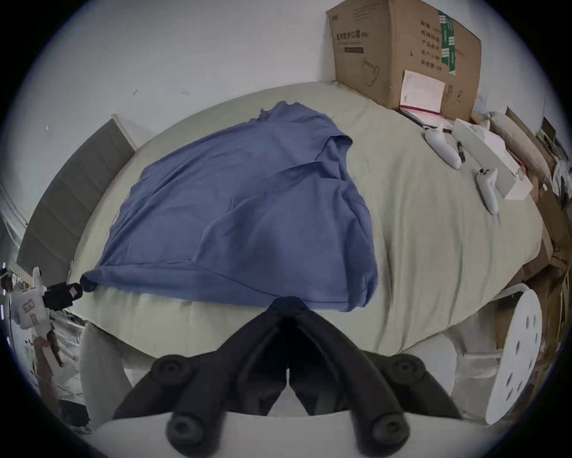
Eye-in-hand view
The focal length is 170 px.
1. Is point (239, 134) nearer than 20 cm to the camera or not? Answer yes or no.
no
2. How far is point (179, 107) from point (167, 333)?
about 1239 mm
